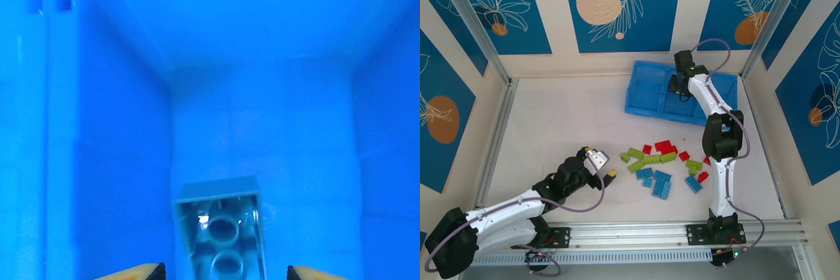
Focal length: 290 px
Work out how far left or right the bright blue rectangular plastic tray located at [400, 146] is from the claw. Just about 3.3 inches right.
